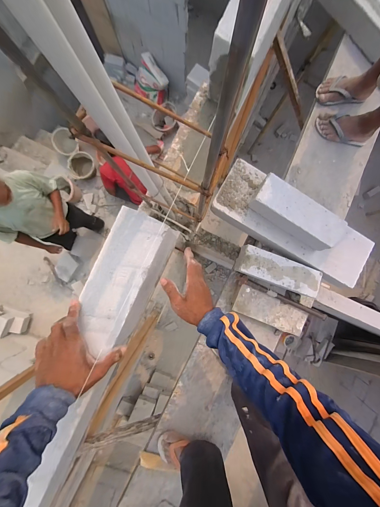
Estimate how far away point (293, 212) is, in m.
0.682
